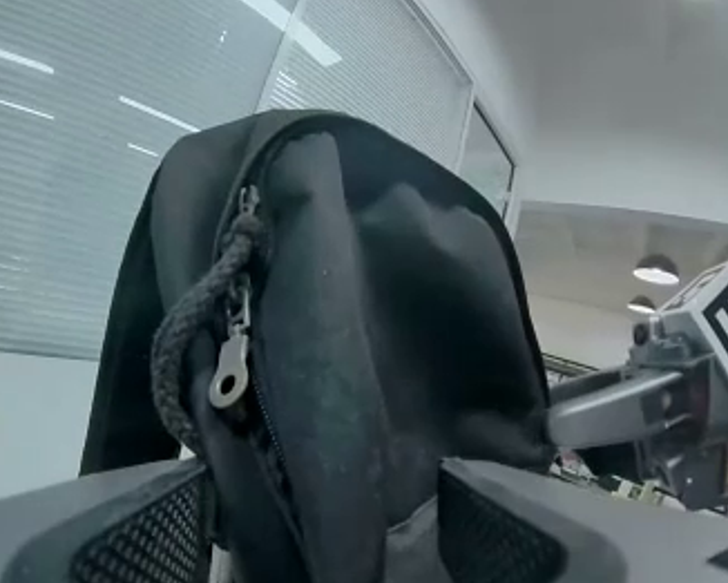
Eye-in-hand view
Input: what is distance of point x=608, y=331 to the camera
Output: Roughly 4.38m.
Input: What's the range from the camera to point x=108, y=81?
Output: Roughly 0.56m.
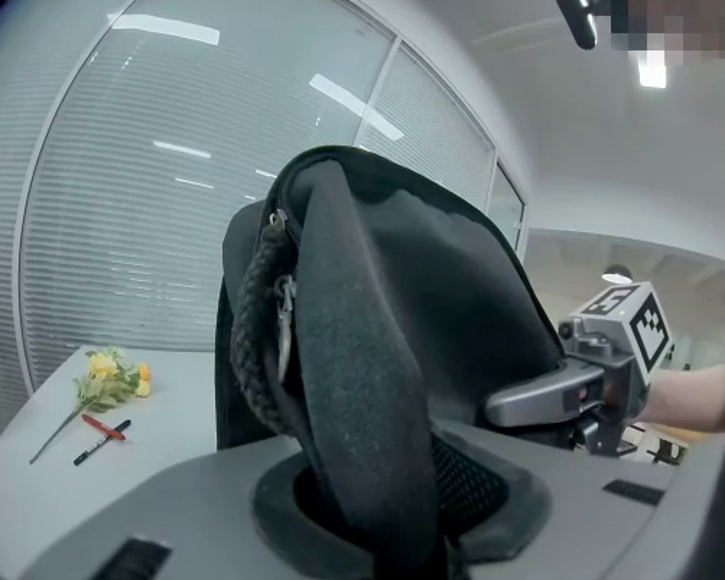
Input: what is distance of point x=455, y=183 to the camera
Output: Roughly 1.21m.
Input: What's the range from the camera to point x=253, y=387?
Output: Roughly 0.09m.
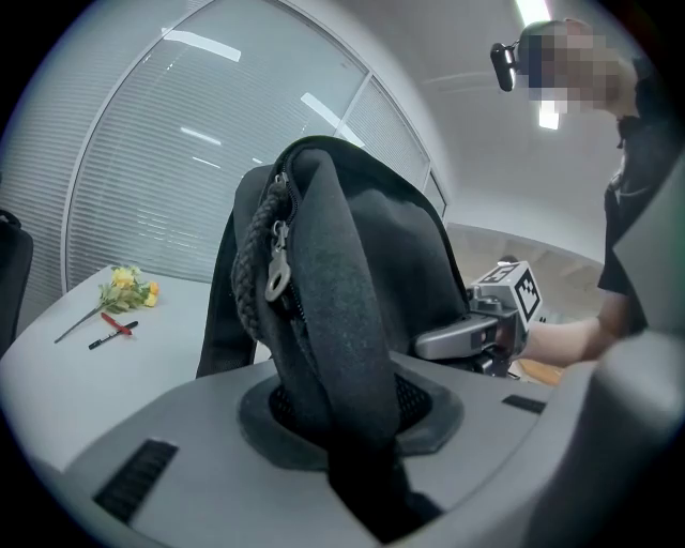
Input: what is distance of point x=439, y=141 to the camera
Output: Roughly 1.45m.
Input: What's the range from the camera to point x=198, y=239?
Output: Roughly 0.52m.
